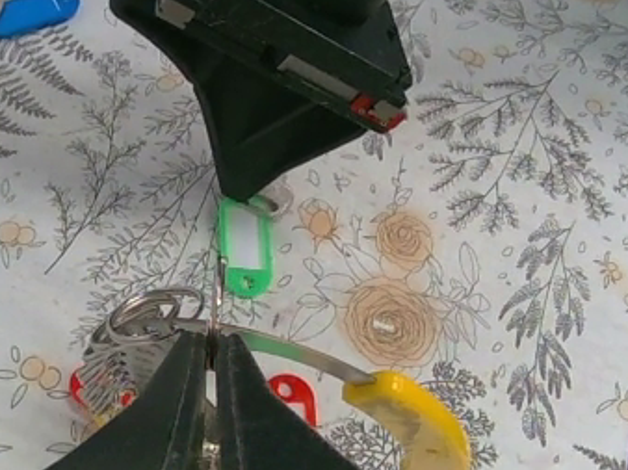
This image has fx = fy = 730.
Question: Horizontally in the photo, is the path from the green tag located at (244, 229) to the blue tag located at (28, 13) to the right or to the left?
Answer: left

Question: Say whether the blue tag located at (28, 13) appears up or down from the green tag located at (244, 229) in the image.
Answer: up

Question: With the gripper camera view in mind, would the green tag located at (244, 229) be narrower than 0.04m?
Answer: yep

